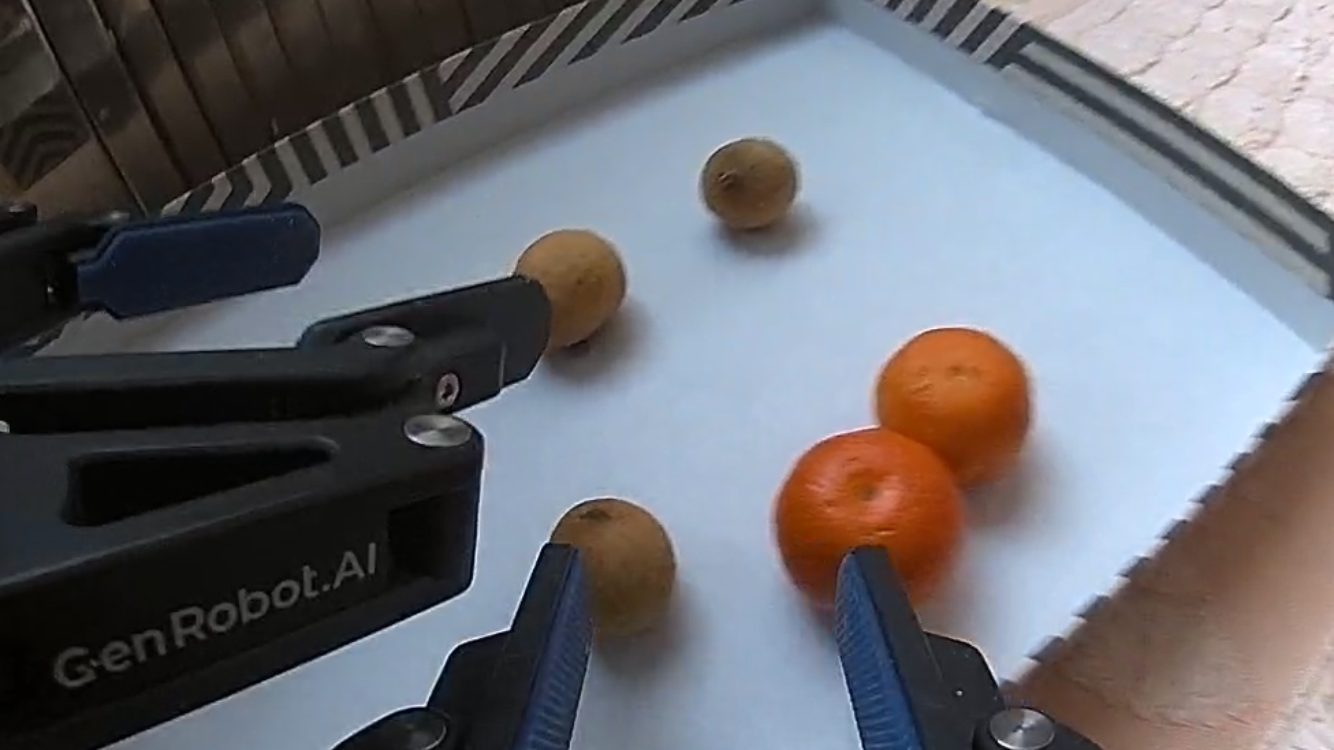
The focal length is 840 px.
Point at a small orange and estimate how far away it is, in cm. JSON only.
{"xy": [864, 488], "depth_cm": 13.7}
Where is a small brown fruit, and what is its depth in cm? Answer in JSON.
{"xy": [621, 544], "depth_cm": 14.3}
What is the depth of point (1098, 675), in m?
0.137
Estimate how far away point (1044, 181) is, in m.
0.224
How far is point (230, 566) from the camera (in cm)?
6.1
